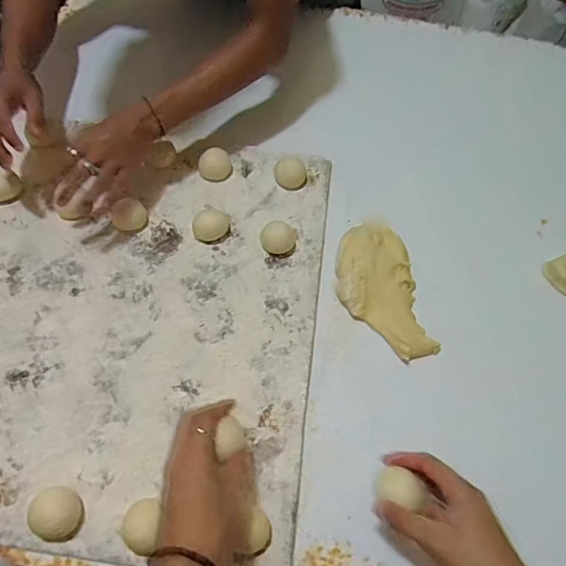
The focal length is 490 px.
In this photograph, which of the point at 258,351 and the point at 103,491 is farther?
the point at 258,351

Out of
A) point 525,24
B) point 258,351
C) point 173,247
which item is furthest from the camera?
point 525,24

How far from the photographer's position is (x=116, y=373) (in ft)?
1.922

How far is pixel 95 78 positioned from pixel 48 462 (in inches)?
24.38

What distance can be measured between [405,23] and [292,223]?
0.581m

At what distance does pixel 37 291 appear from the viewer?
2.057 ft

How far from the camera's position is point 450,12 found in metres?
2.077

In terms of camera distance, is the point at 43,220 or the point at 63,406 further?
the point at 43,220

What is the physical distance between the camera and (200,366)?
59.6cm

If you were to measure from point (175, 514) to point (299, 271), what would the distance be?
354mm

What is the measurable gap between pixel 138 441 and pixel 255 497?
0.147 meters

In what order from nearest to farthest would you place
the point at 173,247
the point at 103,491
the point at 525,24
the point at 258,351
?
the point at 103,491 → the point at 258,351 → the point at 173,247 → the point at 525,24

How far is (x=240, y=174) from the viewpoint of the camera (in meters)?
0.739

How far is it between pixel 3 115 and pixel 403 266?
54.2cm

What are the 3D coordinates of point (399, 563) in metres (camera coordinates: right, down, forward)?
(0.124, 0.298, 0.531)

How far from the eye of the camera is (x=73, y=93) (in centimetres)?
80.7

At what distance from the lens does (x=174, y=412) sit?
57.0 centimetres

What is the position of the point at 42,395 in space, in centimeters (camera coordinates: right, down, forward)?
(-28.1, 13.1, 56.4)

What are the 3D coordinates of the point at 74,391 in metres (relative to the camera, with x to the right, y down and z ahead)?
(-0.246, 0.127, 0.571)

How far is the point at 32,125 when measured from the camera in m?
0.610

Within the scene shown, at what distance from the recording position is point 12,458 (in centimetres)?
53.6

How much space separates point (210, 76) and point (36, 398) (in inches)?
17.97

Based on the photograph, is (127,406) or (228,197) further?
(228,197)
